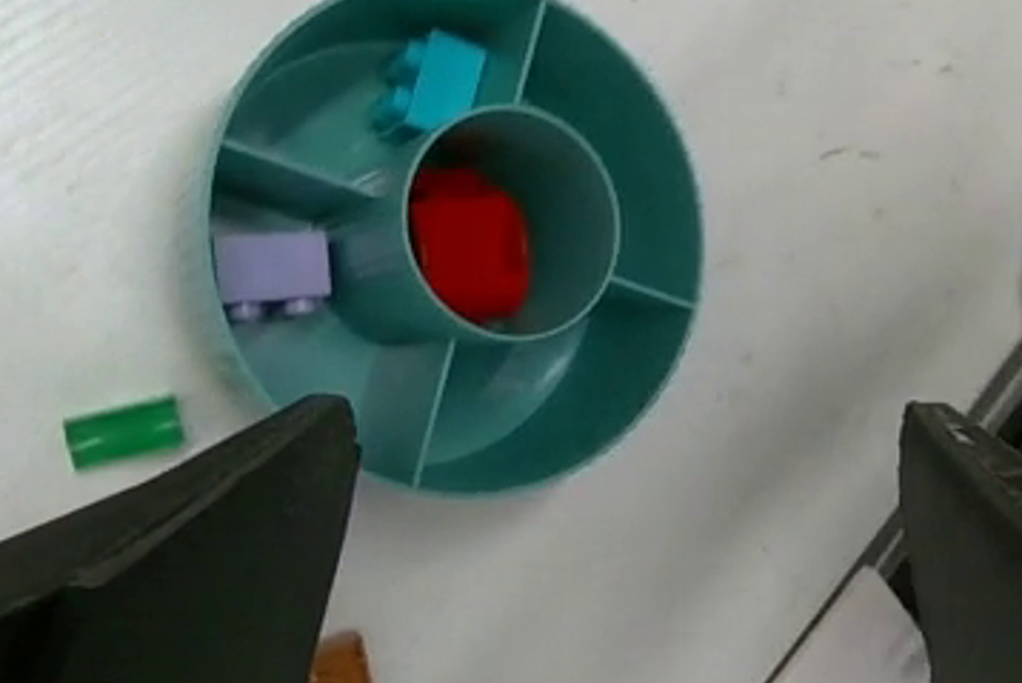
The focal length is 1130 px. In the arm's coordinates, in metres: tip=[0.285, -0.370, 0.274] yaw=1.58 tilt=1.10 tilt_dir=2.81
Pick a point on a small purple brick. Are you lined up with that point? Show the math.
Small purple brick: at (266, 267)
Going straight down, the gripper lands at: (217, 422)
Error right in the image: about -0.001 m
Error up in the image: about 0.044 m
Image right, in the arm's axes = (cos(yaw), sin(yaw)) = (cos(1.58), sin(1.58)) = (-0.009, 1.000)
Image up, in the arm's axes = (-sin(yaw), cos(yaw)) = (-1.000, -0.009)
Move = error right * image right + error up * image up = -0.001 * (-0.009, 1.000) + 0.044 * (-1.000, -0.009) = (-0.044, -0.001) m
New position = tip + move = (0.285, -0.370) + (-0.044, -0.001) = (0.241, -0.371) m
Length of the move = sqrt((-0.044)^2 + (-0.001)^2) = 0.044 m
Lined up (within 0.02 m)? 0.044 >= 0.02, so no
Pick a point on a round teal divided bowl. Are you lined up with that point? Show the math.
Round teal divided bowl: at (469, 404)
Going straight down, the gripper lands at: (217, 422)
Error right in the image: about 0.079 m
Error up in the image: about 0.006 m
Image right, in the arm's axes = (cos(yaw), sin(yaw)) = (cos(1.58), sin(1.58)) = (-0.009, 1.000)
Image up, in the arm's axes = (-sin(yaw), cos(yaw)) = (-1.000, -0.009)
Move = error right * image right + error up * image up = 0.079 * (-0.009, 1.000) + 0.006 * (-1.000, -0.009) = (-0.007, 0.079) m
New position = tip + move = (0.285, -0.370) + (-0.007, 0.079) = (0.278, -0.291) m
Length of the move = sqrt((-0.007)^2 + 0.079^2) = 0.079 m
Lined up (within 0.02 m)? 0.079 >= 0.02, so no
